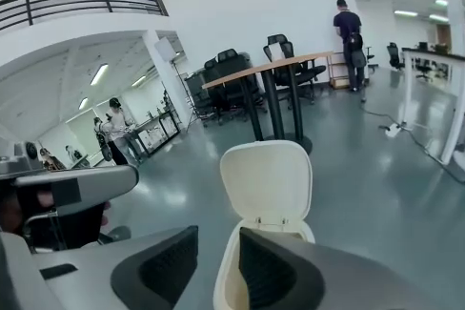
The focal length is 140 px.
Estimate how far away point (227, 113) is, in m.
2.89
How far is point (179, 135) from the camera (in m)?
2.83
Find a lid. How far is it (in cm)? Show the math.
Pixel: (266, 176)
Opposite edges: (225, 187), (312, 178)
Size in pixels = √((312 − 225)² + (187 − 178)²) = 87 px
Actual size ≈ 18.5 cm
Depth = focal length × actual size / size in pixels = 140 × 18.5 / 87 = 29.8 cm
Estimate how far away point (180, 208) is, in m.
1.12
